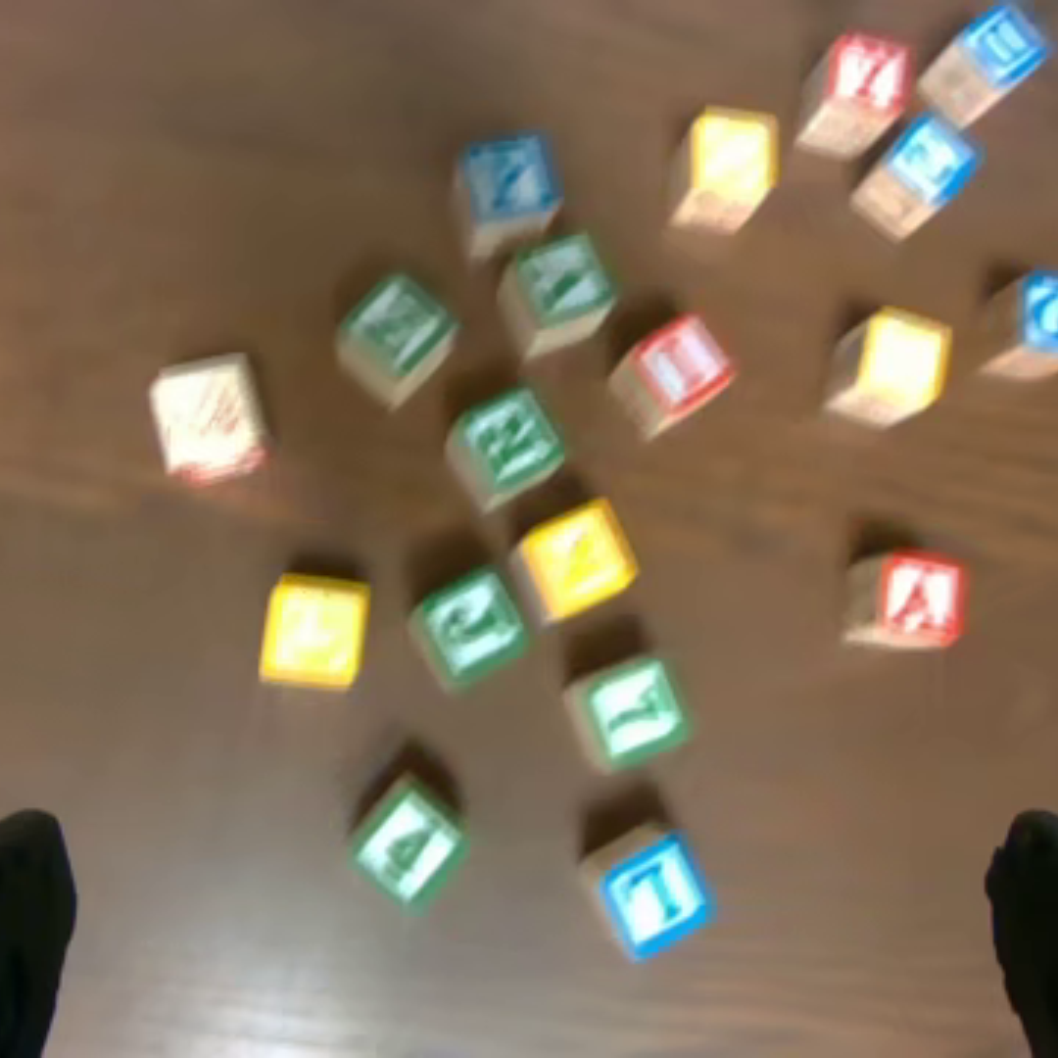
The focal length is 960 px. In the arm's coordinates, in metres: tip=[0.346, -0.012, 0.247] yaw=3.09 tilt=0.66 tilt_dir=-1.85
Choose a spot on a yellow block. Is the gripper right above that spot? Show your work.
Yellow block: pixel (580, 562)
Going straight down, the gripper lands at: (398, 756)
Gap right in the image: about 0.058 m
Gap up in the image: about 0.066 m
Image right, in the arm's axes = (cos(yaw), sin(yaw)) = (cos(3.09), sin(3.09)) = (-0.999, 0.052)
Image up, in the arm's axes = (-sin(yaw), cos(yaw)) = (-0.052, -0.999)
Move = gap right * image right + gap up * image up = 0.058 * (-0.999, 0.052) + 0.066 * (-0.052, -0.999) = (-0.061, -0.063) m
Target = tip + move = (0.346, -0.012) + (-0.061, -0.063) = (0.285, -0.075) m
Length of the move = sqrt((-0.061)^2 + (-0.063)^2) = 0.088 m
Lined up (within 0.02 m)? 0.088 >= 0.02, so no
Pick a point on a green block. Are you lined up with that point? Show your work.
Green block: pixel (409, 839)
Going straight down, the gripper lands at: (398, 756)
Gap right in the image: about 0.002 m
Gap up in the image: about -0.025 m
Image right, in the arm's axes = (cos(yaw), sin(yaw)) = (cos(3.09), sin(3.09)) = (-0.999, 0.052)
Image up, in the arm's axes = (-sin(yaw), cos(yaw)) = (-0.052, -0.999)
Move = gap right * image right + gap up * image up = 0.002 * (-0.999, 0.052) + (-0.025) * (-0.052, -0.999) = (-0.001, 0.025) m
Target = tip + move = (0.346, -0.012) + (-0.001, 0.025) = (0.345, 0.013) m
Length of the move = sqrt((-0.001)^2 + 0.025^2) = 0.025 m
Lined up (within 0.02 m)? 0.025 >= 0.02, so no
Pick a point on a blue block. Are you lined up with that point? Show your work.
Blue block: pixel (656, 900)
Going straight down, the gripper lands at: (398, 756)
Gap right in the image: about 0.084 m
Gap up in the image: about -0.045 m
Image right, in the arm's axes = (cos(yaw), sin(yaw)) = (cos(3.09), sin(3.09)) = (-0.999, 0.052)
Image up, in the arm's axes = (-sin(yaw), cos(yaw)) = (-0.052, -0.999)
Move = gap right * image right + gap up * image up = 0.084 * (-0.999, 0.052) + (-0.045) * (-0.052, -0.999) = (-0.082, 0.049) m
Target = tip + move = (0.346, -0.012) + (-0.082, 0.049) = (0.264, 0.037) m
Length of the move = sqrt((-0.082)^2 + 0.049^2) = 0.096 m
Lined up (within 0.02 m)? 0.096 >= 0.02, so no
